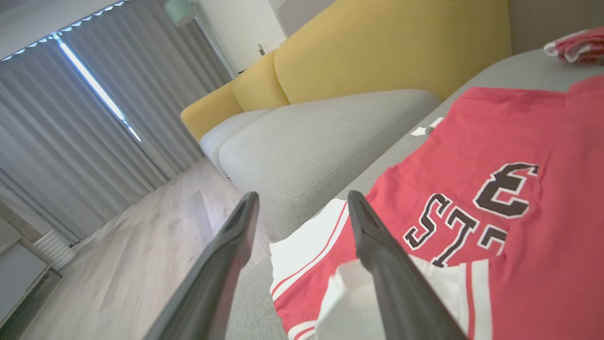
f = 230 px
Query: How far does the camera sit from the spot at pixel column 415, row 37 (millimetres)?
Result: 630 mm
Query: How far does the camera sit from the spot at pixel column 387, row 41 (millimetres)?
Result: 703 mm
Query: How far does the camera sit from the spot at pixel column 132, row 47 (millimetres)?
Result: 2662 mm
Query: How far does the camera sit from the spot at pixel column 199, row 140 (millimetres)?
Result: 2463 mm
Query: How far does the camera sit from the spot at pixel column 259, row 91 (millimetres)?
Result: 1795 mm
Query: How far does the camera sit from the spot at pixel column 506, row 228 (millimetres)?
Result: 184 mm
